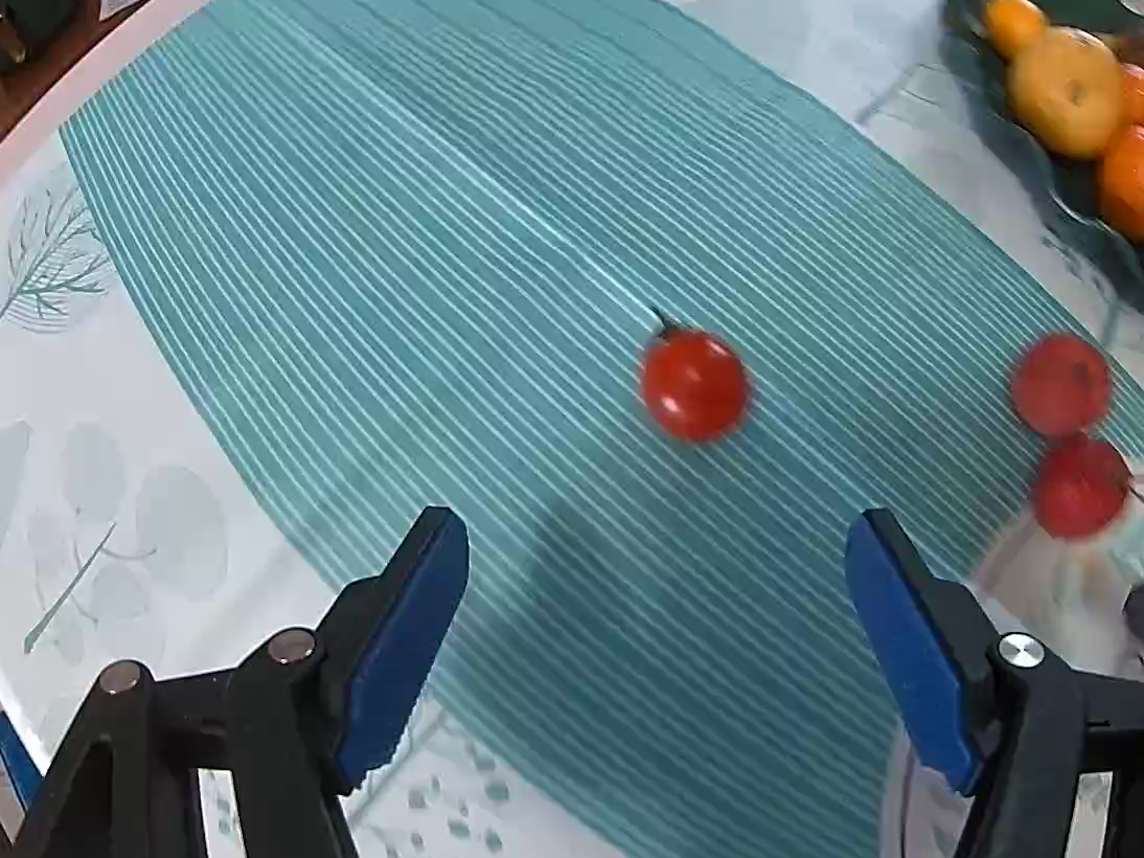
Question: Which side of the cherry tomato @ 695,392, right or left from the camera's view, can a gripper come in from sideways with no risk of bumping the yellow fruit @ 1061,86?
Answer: left

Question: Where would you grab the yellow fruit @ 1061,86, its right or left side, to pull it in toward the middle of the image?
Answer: left

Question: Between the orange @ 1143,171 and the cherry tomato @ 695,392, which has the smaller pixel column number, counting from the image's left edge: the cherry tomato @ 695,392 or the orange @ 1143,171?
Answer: the cherry tomato

